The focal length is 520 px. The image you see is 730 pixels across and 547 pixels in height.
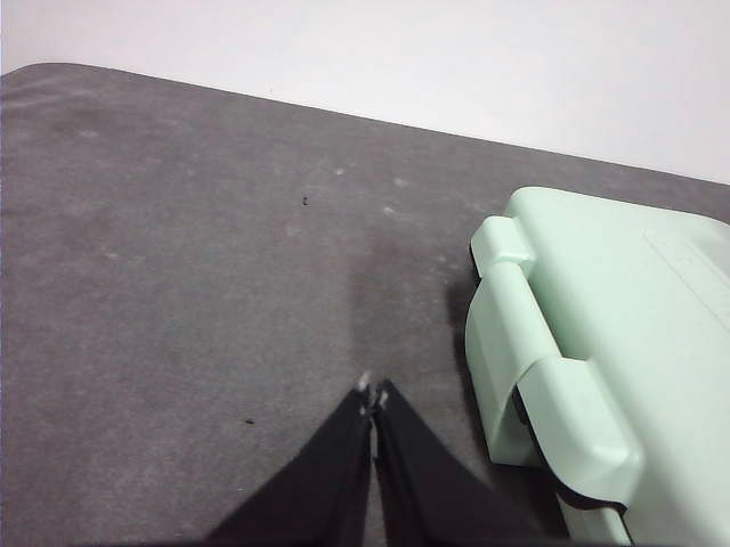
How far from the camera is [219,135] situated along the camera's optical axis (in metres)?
0.541

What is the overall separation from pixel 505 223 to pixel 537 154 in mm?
436

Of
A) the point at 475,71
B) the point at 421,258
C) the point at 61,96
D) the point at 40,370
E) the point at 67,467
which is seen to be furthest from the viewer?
the point at 475,71

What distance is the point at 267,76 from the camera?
655 mm

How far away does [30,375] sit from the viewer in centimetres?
24.9

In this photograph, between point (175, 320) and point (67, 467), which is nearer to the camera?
point (67, 467)

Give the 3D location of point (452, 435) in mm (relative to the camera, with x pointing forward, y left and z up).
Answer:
(269, -41, -84)

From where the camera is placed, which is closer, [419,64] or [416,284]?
[416,284]

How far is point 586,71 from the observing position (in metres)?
0.659

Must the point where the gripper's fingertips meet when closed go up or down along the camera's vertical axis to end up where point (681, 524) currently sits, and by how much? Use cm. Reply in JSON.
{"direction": "down", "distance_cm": 4.6}

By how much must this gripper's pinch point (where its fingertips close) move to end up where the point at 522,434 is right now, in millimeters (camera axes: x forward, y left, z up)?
(116, -68, -45)

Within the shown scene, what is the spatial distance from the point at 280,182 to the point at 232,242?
115 mm

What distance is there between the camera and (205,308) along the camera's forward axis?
1.029 feet

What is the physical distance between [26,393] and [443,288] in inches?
10.16

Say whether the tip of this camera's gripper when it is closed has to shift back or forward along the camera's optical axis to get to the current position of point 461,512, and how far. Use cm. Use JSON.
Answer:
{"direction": "back", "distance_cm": 5.3}

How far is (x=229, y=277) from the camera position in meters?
0.343

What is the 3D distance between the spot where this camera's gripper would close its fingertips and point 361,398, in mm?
15

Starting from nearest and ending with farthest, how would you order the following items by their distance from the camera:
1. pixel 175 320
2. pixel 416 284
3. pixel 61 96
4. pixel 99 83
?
pixel 175 320, pixel 416 284, pixel 61 96, pixel 99 83

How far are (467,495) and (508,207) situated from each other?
279 millimetres

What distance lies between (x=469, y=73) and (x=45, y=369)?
57.8 cm

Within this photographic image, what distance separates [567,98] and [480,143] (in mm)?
123

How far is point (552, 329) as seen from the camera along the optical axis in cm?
24.4

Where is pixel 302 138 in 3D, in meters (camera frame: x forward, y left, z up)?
(0.581, 0.080, 0.152)

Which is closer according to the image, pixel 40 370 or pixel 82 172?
pixel 40 370

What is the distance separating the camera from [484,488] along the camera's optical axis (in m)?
0.077

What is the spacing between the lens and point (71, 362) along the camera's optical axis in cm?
26.1

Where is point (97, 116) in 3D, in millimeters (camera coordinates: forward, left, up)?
(517, 274, 156)
